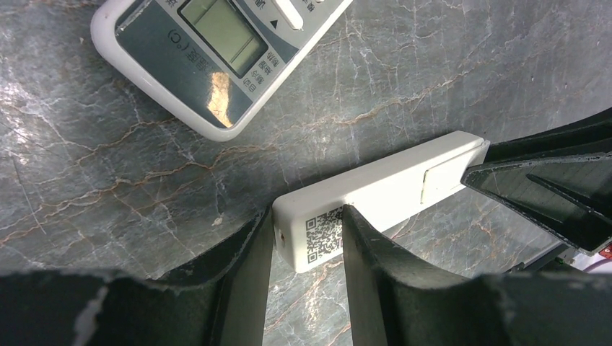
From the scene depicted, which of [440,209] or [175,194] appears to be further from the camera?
[440,209]

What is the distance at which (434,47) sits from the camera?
0.18m

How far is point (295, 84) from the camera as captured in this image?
0.14 metres

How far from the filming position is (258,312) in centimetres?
10.1

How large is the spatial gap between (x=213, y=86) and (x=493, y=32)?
0.635 feet

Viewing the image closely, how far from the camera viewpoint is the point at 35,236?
0.10 metres

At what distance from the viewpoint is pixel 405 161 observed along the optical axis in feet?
0.57

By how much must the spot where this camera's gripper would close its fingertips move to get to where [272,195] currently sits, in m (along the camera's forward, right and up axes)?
(0.002, -0.017, 0.008)

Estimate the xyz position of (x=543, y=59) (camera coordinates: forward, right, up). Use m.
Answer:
(0.252, 0.189, 0.094)

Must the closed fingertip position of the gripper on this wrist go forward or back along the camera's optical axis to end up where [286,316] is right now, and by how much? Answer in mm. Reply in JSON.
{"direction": "forward", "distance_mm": 36}

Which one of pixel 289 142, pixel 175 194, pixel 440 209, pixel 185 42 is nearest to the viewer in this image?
pixel 185 42

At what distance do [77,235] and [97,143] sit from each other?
0.114ft

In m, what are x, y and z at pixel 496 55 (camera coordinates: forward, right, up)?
(0.215, 0.129, 0.082)

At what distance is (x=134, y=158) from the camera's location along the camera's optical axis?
11.2 centimetres

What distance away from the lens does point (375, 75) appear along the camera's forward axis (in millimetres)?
161

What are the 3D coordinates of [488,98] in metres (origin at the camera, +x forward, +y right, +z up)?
(0.226, 0.129, 0.055)

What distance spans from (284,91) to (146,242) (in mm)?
85

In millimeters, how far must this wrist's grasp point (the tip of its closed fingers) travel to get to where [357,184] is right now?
28

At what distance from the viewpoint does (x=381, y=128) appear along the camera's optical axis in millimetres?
176

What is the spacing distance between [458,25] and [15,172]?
21.8cm

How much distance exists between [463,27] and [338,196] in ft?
0.44

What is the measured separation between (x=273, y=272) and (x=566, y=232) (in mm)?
174

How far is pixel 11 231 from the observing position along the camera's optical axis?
100mm

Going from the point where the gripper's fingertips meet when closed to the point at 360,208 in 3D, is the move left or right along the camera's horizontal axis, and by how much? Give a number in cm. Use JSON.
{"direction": "right", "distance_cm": 2.7}

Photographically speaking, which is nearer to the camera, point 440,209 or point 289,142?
point 289,142

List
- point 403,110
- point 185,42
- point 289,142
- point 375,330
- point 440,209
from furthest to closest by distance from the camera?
point 440,209 > point 403,110 > point 289,142 > point 185,42 > point 375,330

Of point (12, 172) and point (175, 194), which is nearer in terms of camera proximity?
point (12, 172)
